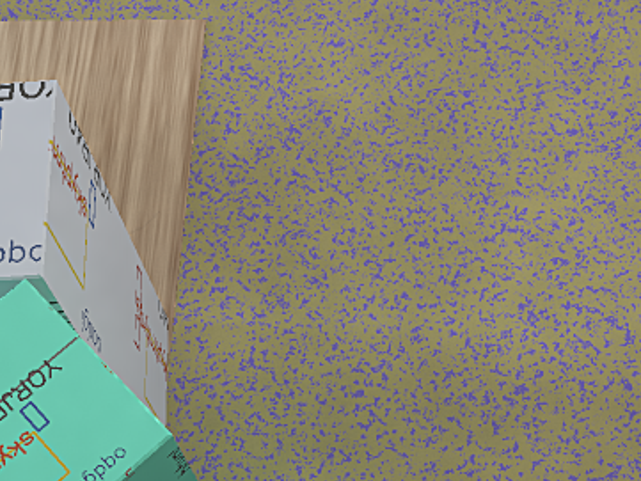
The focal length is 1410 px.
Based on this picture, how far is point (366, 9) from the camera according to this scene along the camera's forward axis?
2.229ft

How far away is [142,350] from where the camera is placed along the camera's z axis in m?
0.55

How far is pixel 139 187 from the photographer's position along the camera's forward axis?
0.64 metres

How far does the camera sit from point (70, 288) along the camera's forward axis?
0.45m

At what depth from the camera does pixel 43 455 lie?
38.4cm

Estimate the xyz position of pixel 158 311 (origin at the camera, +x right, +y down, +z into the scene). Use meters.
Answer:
(-0.068, 0.030, 0.591)

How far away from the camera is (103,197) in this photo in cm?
50.3

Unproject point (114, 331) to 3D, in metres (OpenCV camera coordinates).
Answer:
(-0.074, 0.032, 0.505)

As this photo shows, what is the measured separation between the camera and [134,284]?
21.44 inches

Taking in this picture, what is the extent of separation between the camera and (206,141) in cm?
65.4

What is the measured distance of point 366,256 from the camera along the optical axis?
2.030ft
